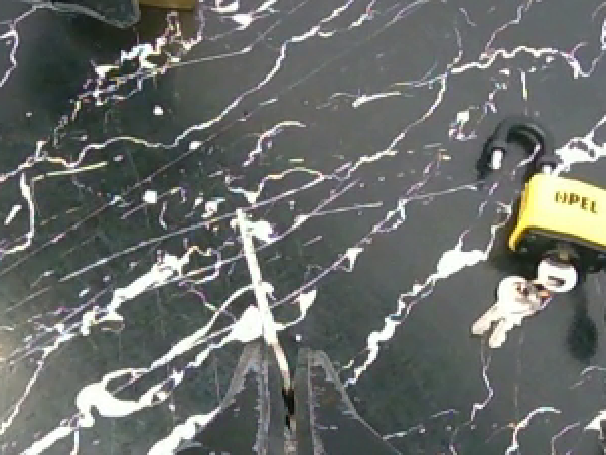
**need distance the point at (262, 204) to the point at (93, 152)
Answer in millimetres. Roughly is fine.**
88mm

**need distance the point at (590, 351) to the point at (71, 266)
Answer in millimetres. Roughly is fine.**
255mm

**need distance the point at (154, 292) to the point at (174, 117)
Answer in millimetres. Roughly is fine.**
95mm

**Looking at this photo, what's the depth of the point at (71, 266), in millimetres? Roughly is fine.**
367mm

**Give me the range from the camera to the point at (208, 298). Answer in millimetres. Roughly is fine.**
370mm

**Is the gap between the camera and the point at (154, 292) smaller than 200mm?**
No

